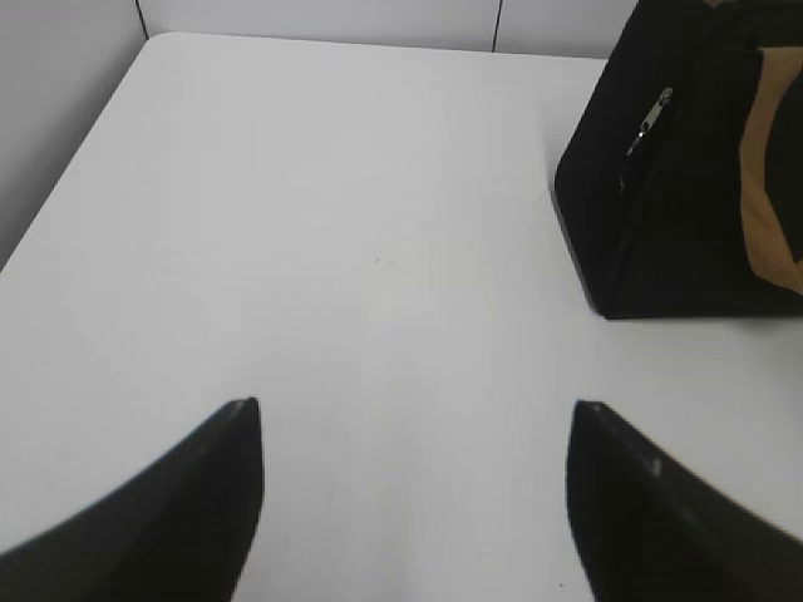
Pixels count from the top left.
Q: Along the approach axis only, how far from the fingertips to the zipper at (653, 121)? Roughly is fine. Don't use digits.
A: Twenty-eight centimetres.
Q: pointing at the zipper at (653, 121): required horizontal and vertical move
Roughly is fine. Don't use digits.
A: Right: fourteen centimetres, up: three centimetres.
